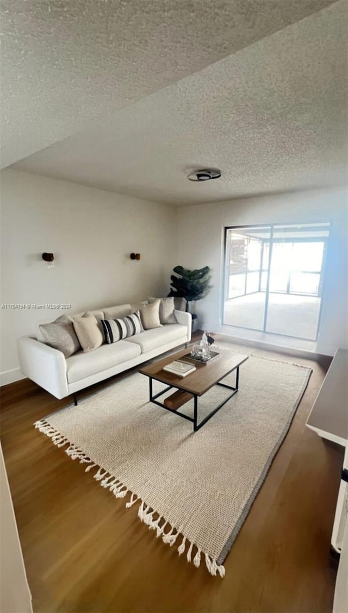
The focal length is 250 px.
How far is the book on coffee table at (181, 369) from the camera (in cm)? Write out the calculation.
Opposite edges: (166, 365), (192, 372)
True size ~ 27.8 cm
Size in the image = sqrt((192 - 166)**2 + (372 - 365)**2) = 27 px
Depth = focal length * true size / size in the image = 250 * 27.8 / 27 = 257.4 cm
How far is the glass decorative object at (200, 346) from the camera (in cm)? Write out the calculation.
Opposite edges: (204, 331), (200, 360)
True size ~ 33.9 cm
Size in the image = sqrt((204 - 200)**2 + (360 - 331)**2) = 29 px
Depth = focal length * true size / size in the image = 250 * 33.9 / 29 = 292.2 cm
